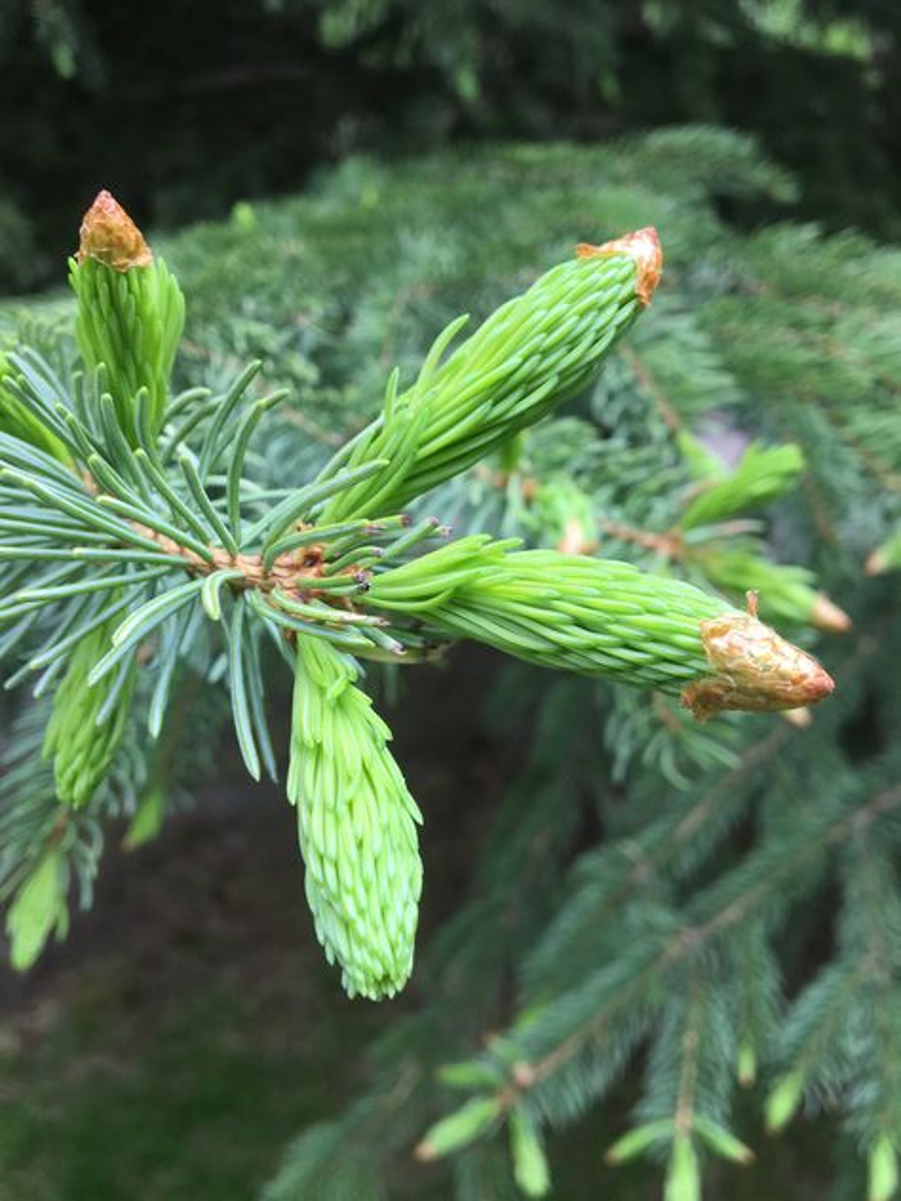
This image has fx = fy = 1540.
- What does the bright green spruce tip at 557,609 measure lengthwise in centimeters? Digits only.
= 2.6
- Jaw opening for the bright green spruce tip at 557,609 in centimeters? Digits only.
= 0.9
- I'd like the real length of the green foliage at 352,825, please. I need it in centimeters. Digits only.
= 2.8
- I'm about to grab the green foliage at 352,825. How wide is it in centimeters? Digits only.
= 0.9
